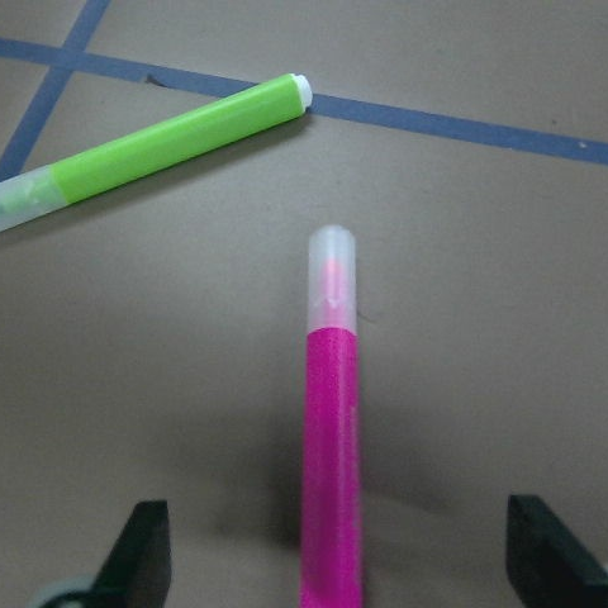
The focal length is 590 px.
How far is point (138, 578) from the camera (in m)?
0.119
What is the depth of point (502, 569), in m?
0.160
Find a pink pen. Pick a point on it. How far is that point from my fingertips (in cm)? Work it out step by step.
Where the fingertips would meet: at (334, 516), depth ≈ 16.0 cm
Pink pen: at (332, 519), depth ≈ 15.8 cm
Forward = object depth − fingertip depth = 15.8 − 16.0 = -0.2 cm
Right of the fingertips ≈ -0.1 cm
Down from the fingertips ≈ 0.0 cm
Straight-line distance = √(forward² + right² + down²) = √((-0.2)² + (-0.1)² + 0.0²) = 0.2 cm
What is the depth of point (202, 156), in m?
0.220
